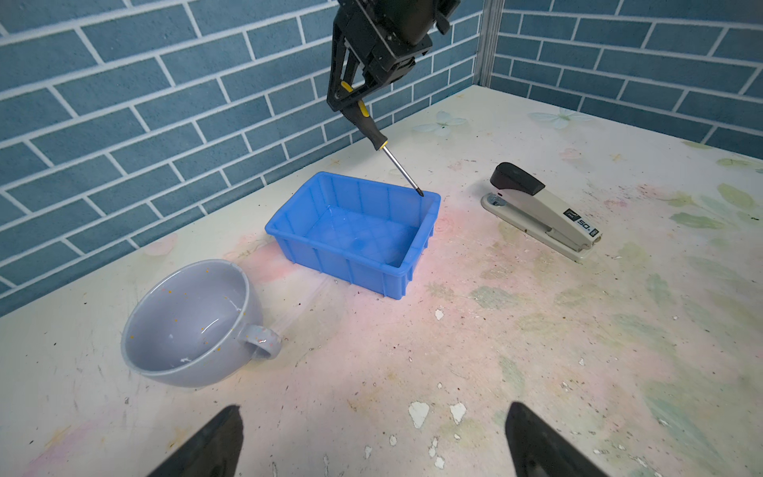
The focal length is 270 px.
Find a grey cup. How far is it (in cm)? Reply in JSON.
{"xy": [194, 333], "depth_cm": 31.2}
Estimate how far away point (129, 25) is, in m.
0.341
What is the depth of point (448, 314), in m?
0.301
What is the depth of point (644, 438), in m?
0.213
